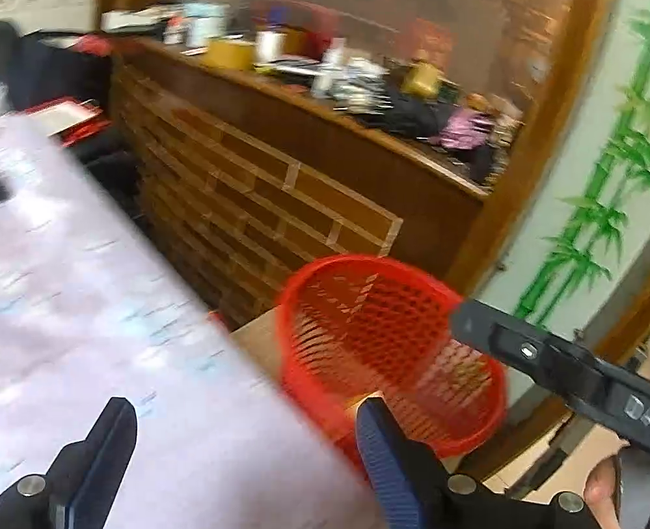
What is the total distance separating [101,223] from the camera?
0.36 meters

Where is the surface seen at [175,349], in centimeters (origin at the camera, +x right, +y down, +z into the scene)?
(-10.9, 6.2, 27.5)

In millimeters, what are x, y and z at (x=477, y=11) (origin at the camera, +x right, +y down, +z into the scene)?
(281, -429, 550)

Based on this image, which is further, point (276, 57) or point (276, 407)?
point (276, 57)

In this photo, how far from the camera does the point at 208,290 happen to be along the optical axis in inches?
38.57

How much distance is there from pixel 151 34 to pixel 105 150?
35.0cm

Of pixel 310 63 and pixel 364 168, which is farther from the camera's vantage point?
pixel 310 63

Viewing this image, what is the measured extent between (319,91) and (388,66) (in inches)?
6.11

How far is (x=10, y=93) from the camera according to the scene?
918 millimetres

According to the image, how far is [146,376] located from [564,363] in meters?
0.25

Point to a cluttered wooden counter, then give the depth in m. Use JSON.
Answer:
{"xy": [315, 127], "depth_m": 0.631}

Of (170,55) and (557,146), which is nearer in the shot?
(557,146)

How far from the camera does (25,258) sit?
0.29m

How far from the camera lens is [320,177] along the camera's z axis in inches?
26.29

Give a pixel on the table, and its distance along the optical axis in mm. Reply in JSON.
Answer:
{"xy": [133, 322], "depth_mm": 281}

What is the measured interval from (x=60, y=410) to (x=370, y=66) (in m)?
0.73

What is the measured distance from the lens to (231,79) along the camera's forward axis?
69.1 centimetres

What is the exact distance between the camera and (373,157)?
601mm

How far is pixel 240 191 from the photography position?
787 mm
